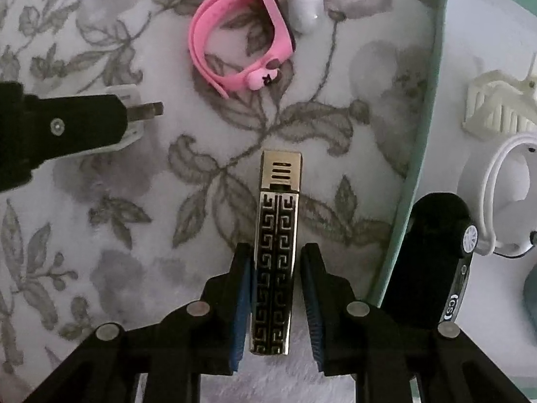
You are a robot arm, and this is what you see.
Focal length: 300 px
Measured from the camera, the floral bedspread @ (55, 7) is 0.169 m away.
The patterned lighter sits 0.115 m from the camera.
The real width of the patterned lighter is roughly 0.016 m.
